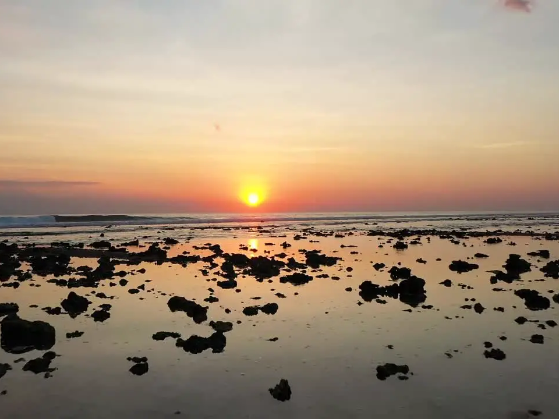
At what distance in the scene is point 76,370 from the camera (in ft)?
39.6

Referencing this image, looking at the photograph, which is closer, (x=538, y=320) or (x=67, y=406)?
(x=67, y=406)

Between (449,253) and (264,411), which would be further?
(449,253)

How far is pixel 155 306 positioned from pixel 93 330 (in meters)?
4.05

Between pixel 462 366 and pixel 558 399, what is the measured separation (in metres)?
2.33

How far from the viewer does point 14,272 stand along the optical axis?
1162 inches

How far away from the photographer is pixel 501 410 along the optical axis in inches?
405

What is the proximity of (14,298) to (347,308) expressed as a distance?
1556cm

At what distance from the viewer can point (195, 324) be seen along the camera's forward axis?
1685cm

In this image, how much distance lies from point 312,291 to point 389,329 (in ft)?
23.6

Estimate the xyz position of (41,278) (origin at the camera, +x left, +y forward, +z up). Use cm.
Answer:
(1460, 2757, -424)

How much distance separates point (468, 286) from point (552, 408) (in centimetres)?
1472

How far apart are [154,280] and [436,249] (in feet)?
96.1

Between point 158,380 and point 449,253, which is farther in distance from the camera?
point 449,253

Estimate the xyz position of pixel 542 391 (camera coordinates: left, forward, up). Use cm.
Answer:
(-608, 1129, -424)

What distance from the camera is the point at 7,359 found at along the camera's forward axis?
12.8 m

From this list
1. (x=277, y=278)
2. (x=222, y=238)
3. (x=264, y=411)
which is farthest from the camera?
(x=222, y=238)

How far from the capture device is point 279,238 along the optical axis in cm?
6560

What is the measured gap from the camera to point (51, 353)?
13.1 metres

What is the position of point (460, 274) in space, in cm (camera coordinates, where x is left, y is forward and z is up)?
(-1091, 2916, -395)

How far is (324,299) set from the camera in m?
21.2

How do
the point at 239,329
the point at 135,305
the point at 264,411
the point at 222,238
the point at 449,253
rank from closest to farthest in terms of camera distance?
the point at 264,411 < the point at 239,329 < the point at 135,305 < the point at 449,253 < the point at 222,238

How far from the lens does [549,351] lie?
1417 cm
